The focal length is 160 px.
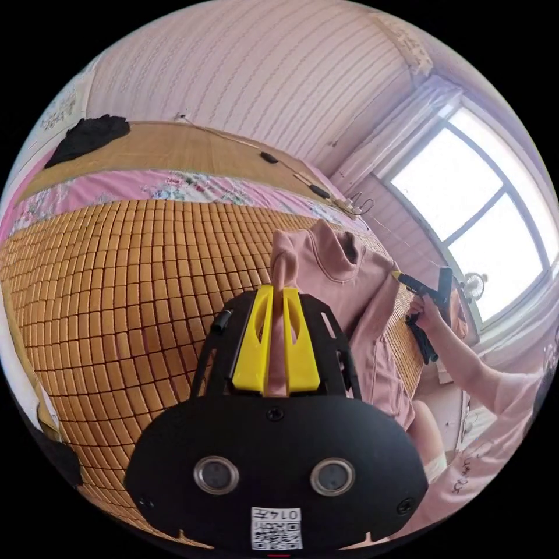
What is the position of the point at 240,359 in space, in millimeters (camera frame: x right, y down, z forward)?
(-18, 34, 69)

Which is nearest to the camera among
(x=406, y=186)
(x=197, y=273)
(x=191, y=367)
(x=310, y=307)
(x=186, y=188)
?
(x=310, y=307)

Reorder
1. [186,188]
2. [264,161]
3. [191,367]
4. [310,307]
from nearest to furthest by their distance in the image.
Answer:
1. [310,307]
2. [191,367]
3. [186,188]
4. [264,161]

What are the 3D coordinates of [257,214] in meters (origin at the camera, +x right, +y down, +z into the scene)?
(-0.068, -0.210, 0.456)

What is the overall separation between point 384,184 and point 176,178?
1.857 meters

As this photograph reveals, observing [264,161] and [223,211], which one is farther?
[264,161]

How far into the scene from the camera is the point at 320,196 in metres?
0.880

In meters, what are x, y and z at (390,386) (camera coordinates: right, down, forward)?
(0.308, 0.282, 0.346)

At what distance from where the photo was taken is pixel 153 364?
0.166 metres

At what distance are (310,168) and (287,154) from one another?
0.804 feet

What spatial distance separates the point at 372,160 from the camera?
120.9cm

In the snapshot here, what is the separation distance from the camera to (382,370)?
36.4 centimetres

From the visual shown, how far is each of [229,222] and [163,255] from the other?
0.186 meters

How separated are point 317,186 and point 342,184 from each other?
35.27 inches

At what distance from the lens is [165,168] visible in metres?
0.369

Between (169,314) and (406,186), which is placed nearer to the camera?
(169,314)

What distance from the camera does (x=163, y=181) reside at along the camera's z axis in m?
0.338

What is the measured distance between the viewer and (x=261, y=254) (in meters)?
0.376

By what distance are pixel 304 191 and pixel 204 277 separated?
2.469 feet

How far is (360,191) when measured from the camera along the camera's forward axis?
150.0cm

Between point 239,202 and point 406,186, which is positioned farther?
point 406,186

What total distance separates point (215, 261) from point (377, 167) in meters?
1.958

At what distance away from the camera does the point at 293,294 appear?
0.377 ft
